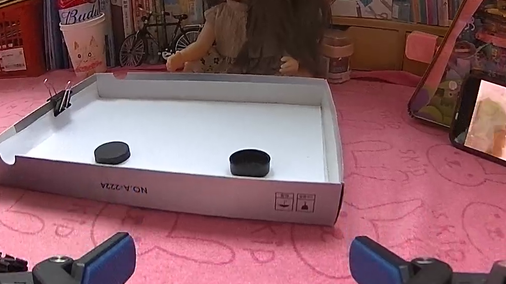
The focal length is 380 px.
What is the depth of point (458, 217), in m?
0.255
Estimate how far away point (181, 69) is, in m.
0.498
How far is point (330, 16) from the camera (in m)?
0.471
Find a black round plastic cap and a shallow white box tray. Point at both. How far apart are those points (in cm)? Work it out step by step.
Black round plastic cap: at (245, 162), depth ≈ 31.2 cm
Shallow white box tray: at (181, 125), depth ≈ 39.8 cm
Difference across the image ≈ 7.7 cm
Depth difference = 39.8 - 31.2 = 8.6 cm
Total distance = √(difference across the image² + depth difference²) = √(7.7² + 8.6²) = 11.5 cm
